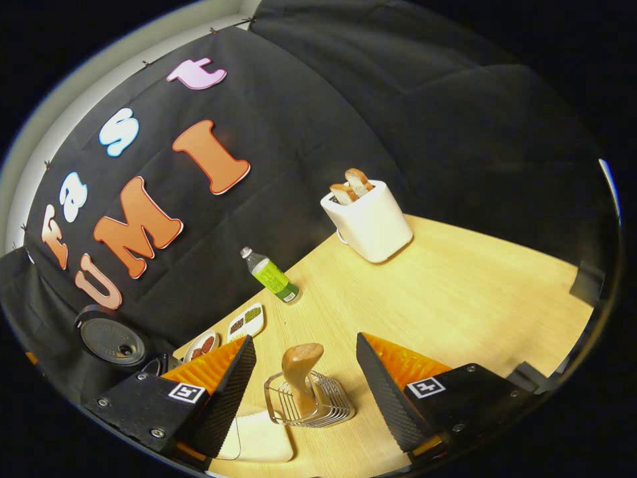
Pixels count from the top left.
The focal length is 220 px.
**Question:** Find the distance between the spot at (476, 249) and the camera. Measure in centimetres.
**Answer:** Roughly 30.4 centimetres from the viewpoint.

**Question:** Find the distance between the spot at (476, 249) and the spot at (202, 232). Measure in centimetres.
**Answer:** Straight line: 79.5 centimetres.

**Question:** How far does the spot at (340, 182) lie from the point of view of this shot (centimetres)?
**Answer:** Its depth is about 77.8 centimetres.

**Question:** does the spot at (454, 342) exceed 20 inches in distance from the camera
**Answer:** No

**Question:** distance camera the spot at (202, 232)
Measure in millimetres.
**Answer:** Approximately 684 millimetres.

